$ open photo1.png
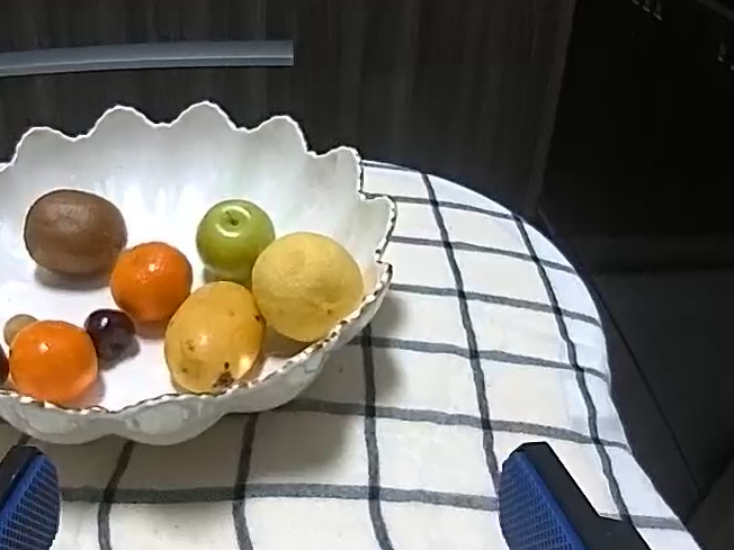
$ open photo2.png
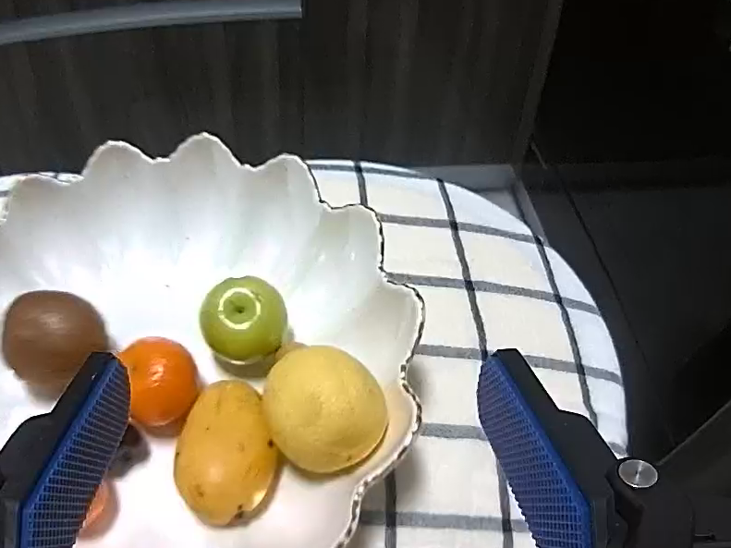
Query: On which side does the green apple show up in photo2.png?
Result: left
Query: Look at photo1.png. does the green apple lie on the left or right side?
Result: left
